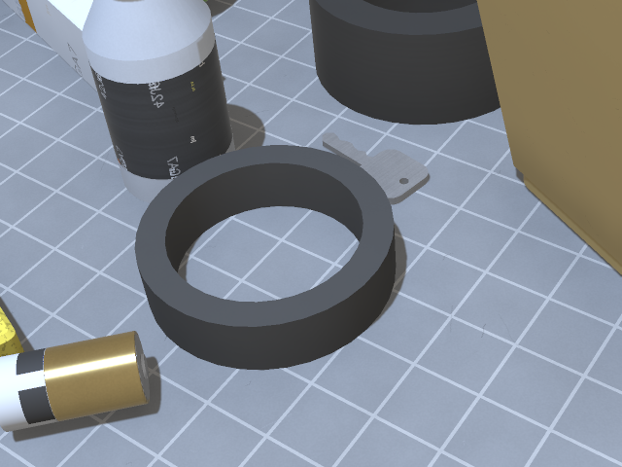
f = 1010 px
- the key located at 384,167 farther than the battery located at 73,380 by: 9.4 cm.
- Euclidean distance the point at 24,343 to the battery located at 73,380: 5.4 cm.
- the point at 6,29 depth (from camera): 55.1 cm.
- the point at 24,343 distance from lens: 38.6 cm.
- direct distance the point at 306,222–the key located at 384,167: 4.3 cm.
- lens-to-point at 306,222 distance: 42.0 cm.
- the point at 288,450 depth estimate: 34.1 cm.
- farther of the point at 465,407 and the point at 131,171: The point at 131,171.
